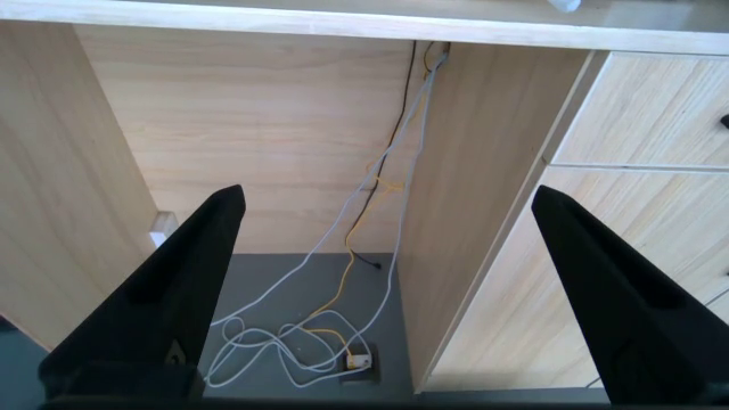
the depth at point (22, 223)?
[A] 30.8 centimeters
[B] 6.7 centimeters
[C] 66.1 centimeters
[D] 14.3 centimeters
[C]
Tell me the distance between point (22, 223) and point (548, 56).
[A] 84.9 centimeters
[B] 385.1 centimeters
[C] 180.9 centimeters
[A]
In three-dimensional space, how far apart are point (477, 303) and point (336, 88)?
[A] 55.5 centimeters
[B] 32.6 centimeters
[A]
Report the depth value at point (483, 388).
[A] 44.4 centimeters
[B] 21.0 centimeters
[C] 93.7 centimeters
[C]
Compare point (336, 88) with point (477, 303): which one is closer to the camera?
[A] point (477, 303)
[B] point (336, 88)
[A]
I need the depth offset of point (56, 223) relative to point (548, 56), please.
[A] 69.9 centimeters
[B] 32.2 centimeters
[B]
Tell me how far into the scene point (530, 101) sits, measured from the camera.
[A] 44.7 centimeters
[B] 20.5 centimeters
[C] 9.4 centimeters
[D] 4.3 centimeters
[A]
